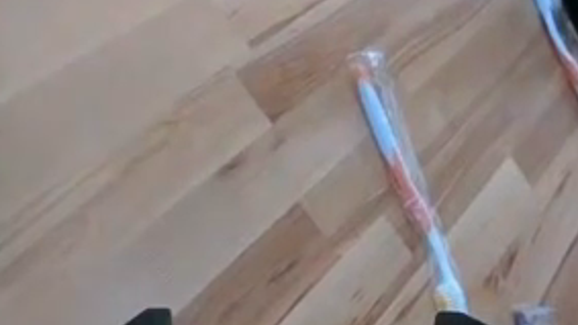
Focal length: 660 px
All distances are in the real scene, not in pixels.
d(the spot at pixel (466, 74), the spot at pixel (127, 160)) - 30 cm
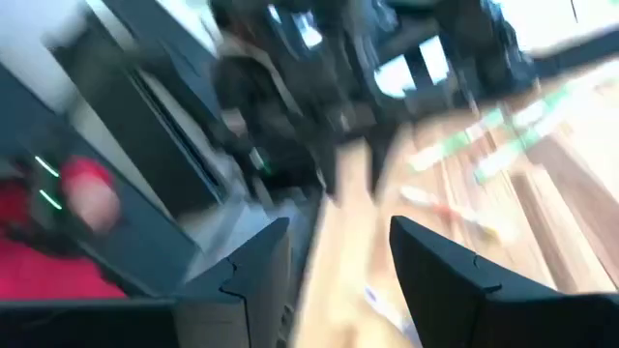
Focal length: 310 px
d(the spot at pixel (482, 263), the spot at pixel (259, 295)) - 5 cm
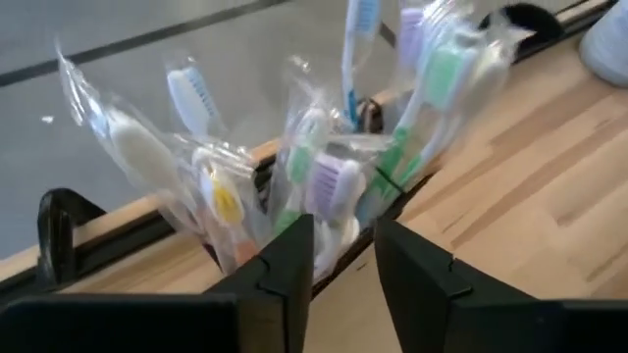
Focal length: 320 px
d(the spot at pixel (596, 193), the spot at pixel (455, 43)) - 33 cm
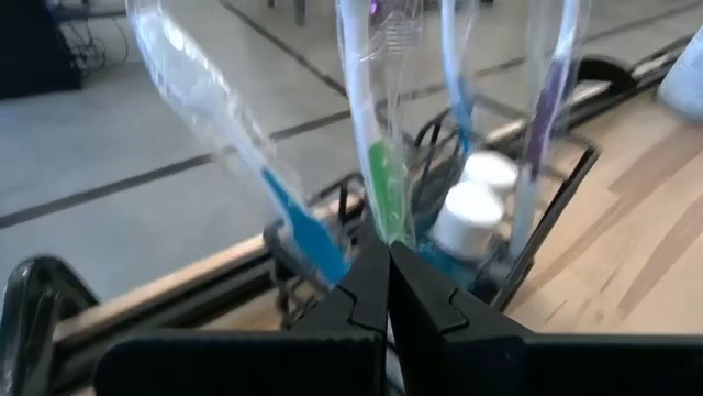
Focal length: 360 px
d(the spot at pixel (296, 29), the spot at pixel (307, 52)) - 50 cm
